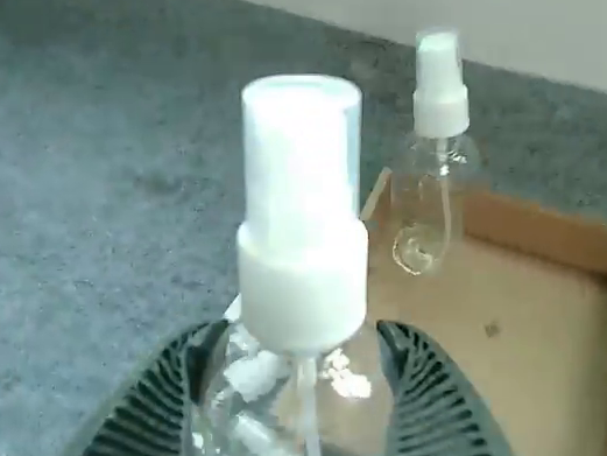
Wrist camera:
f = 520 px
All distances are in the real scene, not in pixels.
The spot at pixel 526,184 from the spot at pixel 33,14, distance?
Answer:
Approx. 44.8 cm.
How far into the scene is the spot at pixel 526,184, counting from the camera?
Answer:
Approx. 33.0 cm.
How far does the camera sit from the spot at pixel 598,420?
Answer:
Approx. 25.1 cm.
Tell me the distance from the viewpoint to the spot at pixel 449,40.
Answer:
Approx. 20.5 cm.
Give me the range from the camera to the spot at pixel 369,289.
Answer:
Approx. 30.0 cm.
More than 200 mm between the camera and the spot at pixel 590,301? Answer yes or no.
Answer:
Yes.
